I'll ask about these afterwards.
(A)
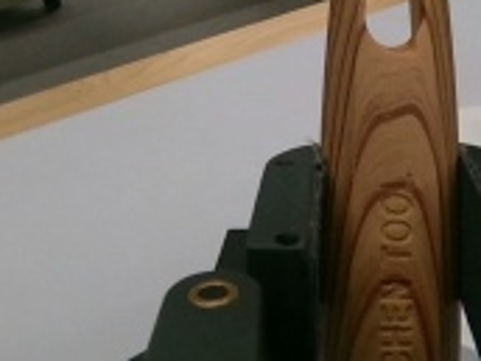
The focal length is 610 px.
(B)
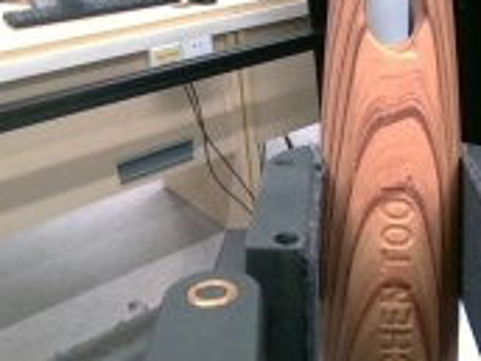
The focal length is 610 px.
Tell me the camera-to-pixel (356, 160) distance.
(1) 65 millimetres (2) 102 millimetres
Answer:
2
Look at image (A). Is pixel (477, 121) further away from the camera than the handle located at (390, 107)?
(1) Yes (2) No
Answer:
1
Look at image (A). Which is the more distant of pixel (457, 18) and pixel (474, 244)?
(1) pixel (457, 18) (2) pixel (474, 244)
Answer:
1
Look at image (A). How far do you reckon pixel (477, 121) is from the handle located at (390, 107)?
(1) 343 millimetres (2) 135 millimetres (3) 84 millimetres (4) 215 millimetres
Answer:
1
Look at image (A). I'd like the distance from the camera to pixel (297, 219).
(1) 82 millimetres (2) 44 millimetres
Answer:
1
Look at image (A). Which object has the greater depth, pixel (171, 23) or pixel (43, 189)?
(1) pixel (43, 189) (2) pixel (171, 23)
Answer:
2
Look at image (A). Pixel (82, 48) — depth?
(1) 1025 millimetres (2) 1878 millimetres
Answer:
2
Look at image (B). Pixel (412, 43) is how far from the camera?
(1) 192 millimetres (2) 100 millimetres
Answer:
2
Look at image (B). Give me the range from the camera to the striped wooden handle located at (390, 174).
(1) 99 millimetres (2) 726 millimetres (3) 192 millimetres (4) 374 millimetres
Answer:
1
